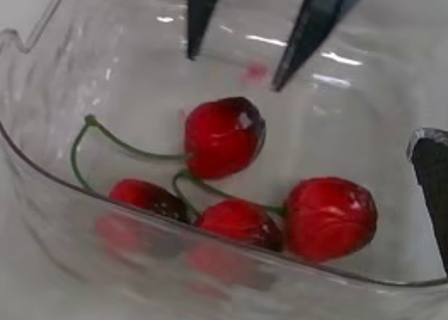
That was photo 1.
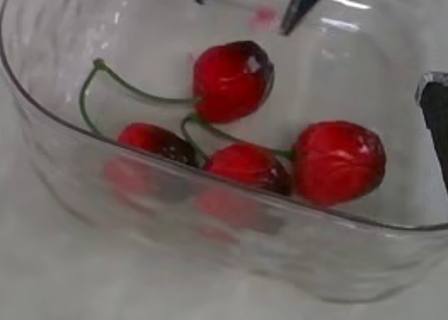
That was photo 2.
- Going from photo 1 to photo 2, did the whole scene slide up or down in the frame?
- up
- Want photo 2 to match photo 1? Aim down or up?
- up
